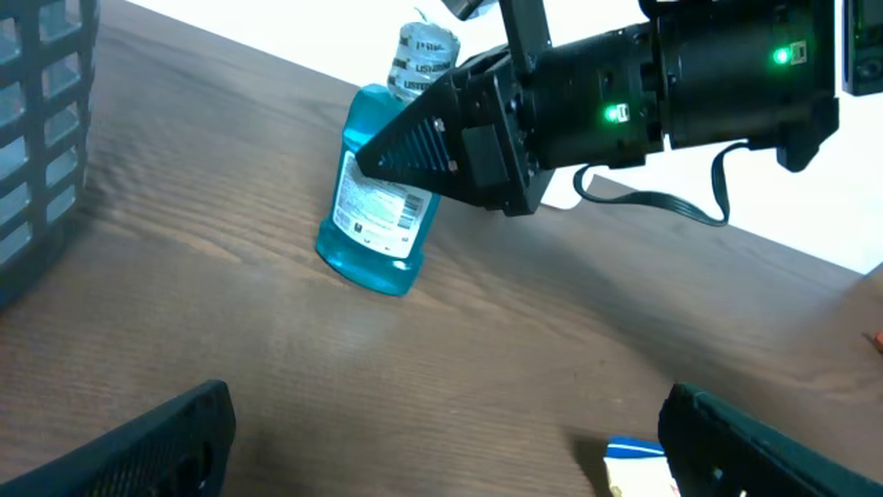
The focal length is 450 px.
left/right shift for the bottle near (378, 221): 41 millimeters to the left.
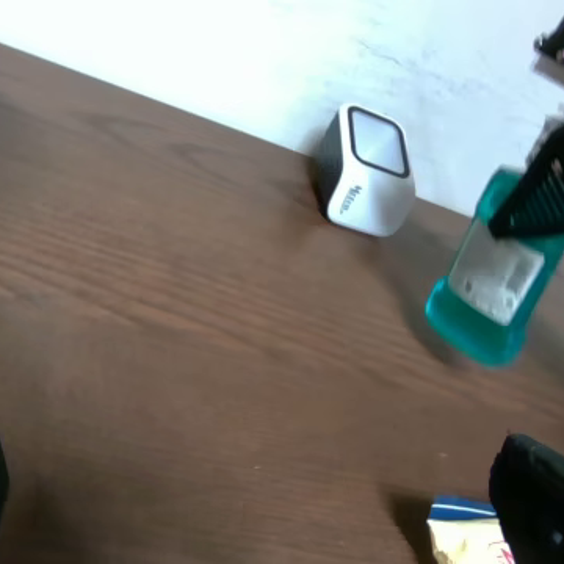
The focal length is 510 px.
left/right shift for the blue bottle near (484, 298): 169 millimeters to the right.
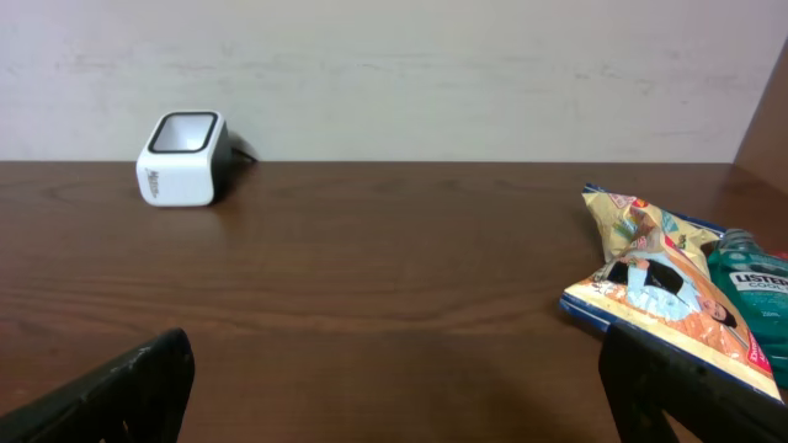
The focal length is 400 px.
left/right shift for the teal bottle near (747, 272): 309 millimeters to the right.
